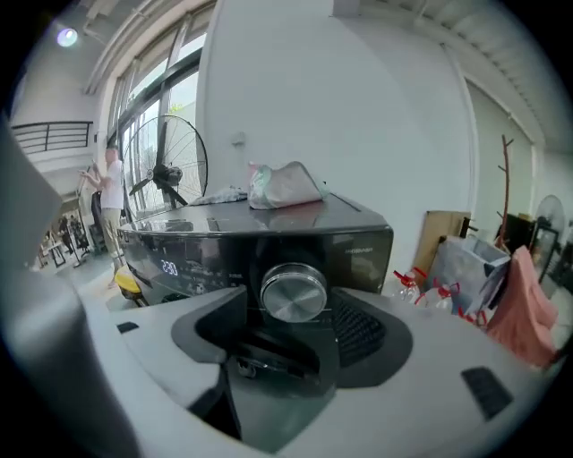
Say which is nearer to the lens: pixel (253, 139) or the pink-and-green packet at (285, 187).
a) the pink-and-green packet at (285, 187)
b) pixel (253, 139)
a)
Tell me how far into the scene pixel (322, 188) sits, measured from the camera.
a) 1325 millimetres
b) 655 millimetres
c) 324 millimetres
c)
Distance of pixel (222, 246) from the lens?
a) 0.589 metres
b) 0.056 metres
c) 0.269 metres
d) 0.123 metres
d)
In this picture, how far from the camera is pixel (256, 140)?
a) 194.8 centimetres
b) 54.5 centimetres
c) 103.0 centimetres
c)
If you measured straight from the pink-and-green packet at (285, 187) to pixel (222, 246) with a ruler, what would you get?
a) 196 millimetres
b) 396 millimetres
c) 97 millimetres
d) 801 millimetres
a)
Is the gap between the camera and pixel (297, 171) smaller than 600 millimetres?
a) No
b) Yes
b)
